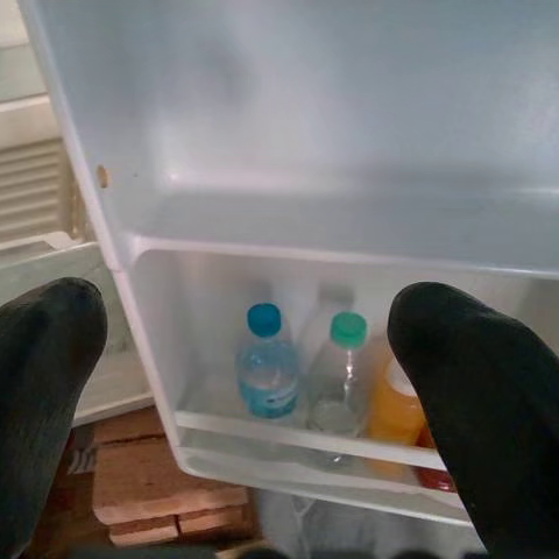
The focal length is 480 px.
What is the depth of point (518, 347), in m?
0.069
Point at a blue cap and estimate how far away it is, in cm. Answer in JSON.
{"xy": [263, 317], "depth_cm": 41.6}
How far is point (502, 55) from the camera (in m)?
0.247
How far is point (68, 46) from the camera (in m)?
0.226
